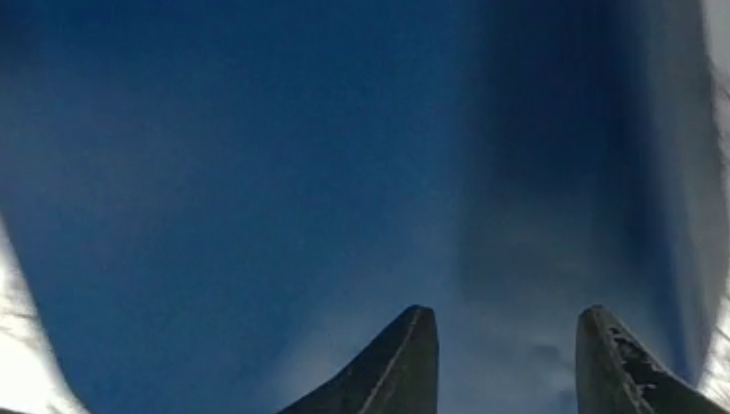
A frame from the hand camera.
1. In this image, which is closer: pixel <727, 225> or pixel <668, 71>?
The closer one is pixel <668, 71>.
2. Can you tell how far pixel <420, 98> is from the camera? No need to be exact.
I'd say 17 centimetres.
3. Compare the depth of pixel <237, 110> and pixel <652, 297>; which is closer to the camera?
Pixel <652, 297> is nearer.
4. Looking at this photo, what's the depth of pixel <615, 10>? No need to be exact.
Depth: 14 centimetres.
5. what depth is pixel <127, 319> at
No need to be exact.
Looks like 23 centimetres.
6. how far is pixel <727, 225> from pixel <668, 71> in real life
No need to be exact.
About 7 centimetres apart.
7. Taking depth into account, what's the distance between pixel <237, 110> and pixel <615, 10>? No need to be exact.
approx 9 centimetres
